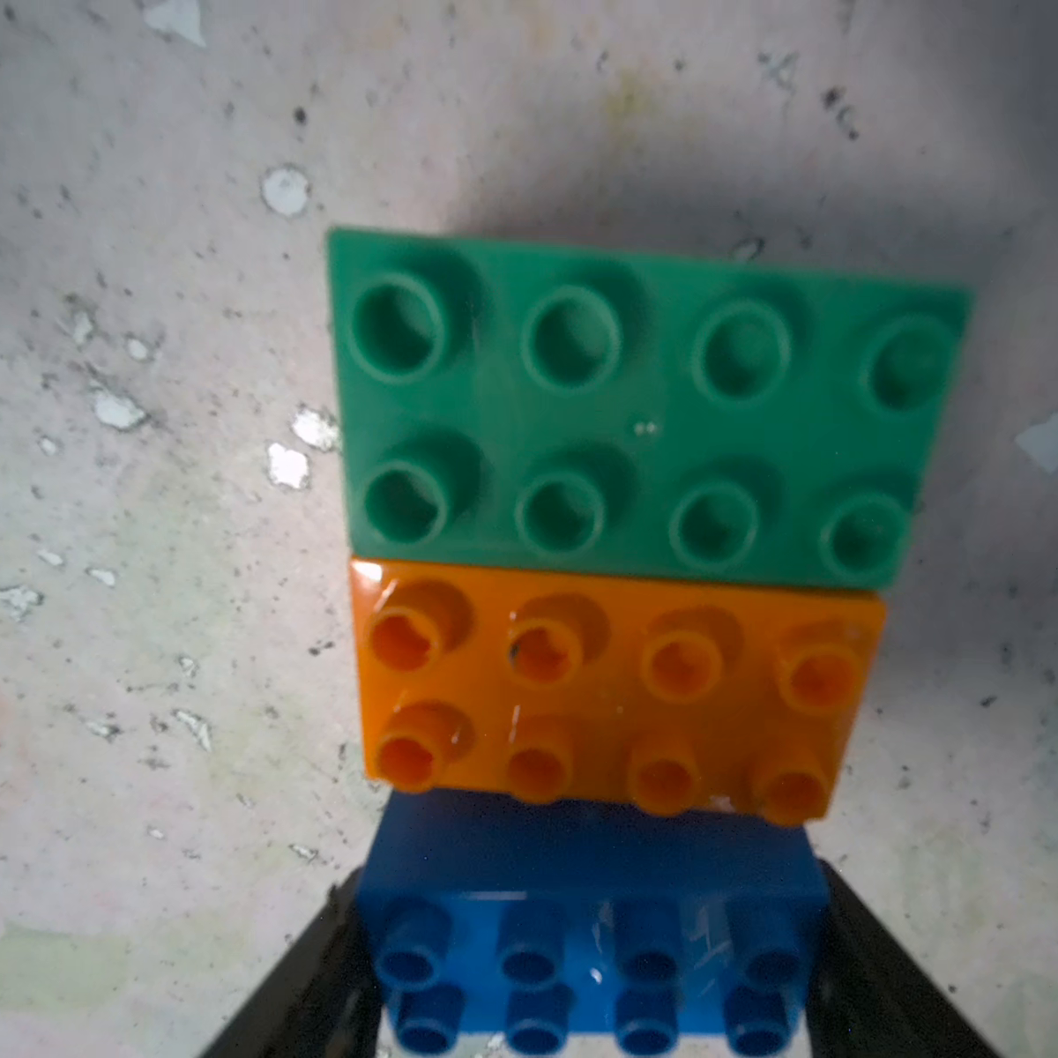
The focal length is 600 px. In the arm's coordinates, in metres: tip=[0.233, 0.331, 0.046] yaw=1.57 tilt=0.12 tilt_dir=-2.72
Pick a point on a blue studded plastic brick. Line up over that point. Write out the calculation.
Blue studded plastic brick: at (589, 860)
Going straight down, the gripper lands at: (577, 883)
Offset right in the picture ~ 0.002 m
Offset up in the picture ~ 0.014 m
Picture right, in the arm's axes = (cos(yaw), sin(yaw)) = (cos(1.57), sin(1.57)) = (0.001, 1.000)
Picture up, in the arm's axes = (-sin(yaw), cos(yaw)) = (-1.000, 0.001)
Move = offset right * picture right + offset up * picture up = 0.002 * (0.001, 1.000) + 0.014 * (-1.000, 0.001) = (-0.014, 0.002) m
Goal = tip + move = (0.233, 0.331) + (-0.014, 0.002) = (0.219, 0.333) m
Length of the move = sqrt((-0.014)**2 + 0.002**2) = 0.014 m
Lined up before the move (within 0.02 m)? 0.014 < 0.02, so yes
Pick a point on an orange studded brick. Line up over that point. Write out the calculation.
Orange studded brick: at (620, 696)
Going straight down, the gripper lands at: (577, 883)
Offset right in the picture ~ 0.006 m
Offset up in the picture ~ 0.039 m
Picture right, in the arm's axes = (cos(yaw), sin(yaw)) = (cos(1.57), sin(1.57)) = (0.001, 1.000)
Picture up, in the arm's axes = (-sin(yaw), cos(yaw)) = (-1.000, 0.001)
Move = offset right * picture right + offset up * picture up = 0.006 * (0.001, 1.000) + 0.039 * (-1.000, 0.001) = (-0.039, 0.006) m
Goal = tip + move = (0.233, 0.331) + (-0.039, 0.006) = (0.194, 0.337) m
Length of the move = sqrt((-0.039)**2 + 0.006**2) = 0.039 m
Lined up before the move (within 0.02 m)? 0.039 >= 0.02, so no
